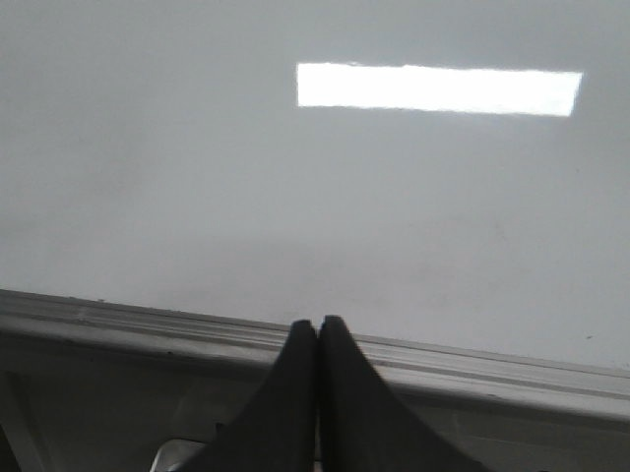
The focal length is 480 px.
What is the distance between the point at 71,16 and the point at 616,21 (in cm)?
26.4

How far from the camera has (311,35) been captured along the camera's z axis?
0.234m

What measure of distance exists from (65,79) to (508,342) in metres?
0.243

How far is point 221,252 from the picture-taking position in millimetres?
218

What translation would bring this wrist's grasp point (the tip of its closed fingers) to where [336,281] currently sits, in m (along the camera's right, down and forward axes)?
(0.007, -0.007, 0.093)

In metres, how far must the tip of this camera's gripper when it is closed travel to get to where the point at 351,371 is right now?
0.030

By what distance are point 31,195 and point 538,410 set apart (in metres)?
0.245

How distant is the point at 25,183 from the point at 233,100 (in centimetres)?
10.9

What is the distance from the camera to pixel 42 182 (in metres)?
0.235

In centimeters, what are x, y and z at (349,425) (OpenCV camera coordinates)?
(0.5, 2.9, 7.1)

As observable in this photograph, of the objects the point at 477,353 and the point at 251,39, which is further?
the point at 251,39

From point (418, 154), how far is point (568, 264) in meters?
0.077

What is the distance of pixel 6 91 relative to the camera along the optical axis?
9.75 inches

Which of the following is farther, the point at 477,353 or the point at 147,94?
the point at 147,94

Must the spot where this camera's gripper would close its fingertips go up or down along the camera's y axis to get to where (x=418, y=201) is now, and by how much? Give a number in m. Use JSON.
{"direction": "up", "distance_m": 0.043}

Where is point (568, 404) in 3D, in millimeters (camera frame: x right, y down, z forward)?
(96, 69, 186)

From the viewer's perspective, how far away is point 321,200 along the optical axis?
0.218 m

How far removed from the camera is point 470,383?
7.66 inches

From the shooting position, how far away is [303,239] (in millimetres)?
215

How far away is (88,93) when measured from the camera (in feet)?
0.794

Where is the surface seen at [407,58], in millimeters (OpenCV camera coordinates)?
(41, -78, 225)

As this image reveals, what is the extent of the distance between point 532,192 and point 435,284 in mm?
57

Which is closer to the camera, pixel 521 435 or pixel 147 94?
pixel 521 435

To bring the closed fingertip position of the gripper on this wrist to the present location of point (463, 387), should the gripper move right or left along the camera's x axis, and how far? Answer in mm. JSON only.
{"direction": "right", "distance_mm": 57}

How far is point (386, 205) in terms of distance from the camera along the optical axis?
21.4 cm
